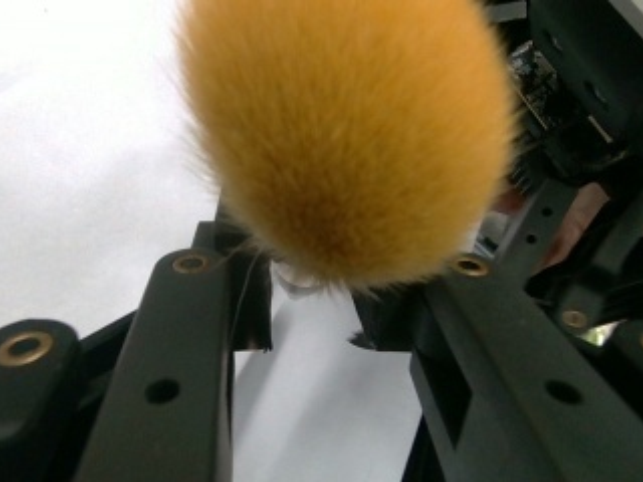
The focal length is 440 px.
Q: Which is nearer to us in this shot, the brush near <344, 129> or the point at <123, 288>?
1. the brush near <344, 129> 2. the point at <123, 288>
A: 1
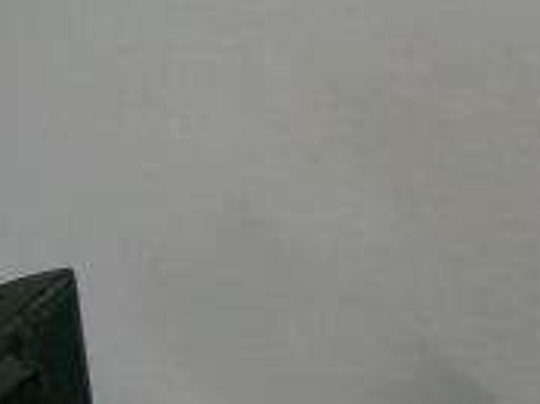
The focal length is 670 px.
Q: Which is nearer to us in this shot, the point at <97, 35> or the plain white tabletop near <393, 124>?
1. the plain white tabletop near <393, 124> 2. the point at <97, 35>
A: 1
